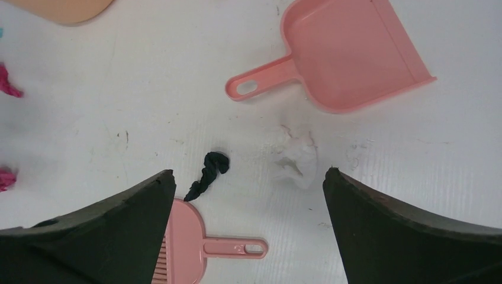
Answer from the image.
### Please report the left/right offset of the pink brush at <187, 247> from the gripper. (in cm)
That's 8.0cm left.

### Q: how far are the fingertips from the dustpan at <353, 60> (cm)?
I'd put it at 21.0cm.

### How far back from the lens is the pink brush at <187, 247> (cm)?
Its depth is about 32.4cm.

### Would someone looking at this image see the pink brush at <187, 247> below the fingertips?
Yes.

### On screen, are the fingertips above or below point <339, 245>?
The fingertips appear above point <339, 245> in the frame.

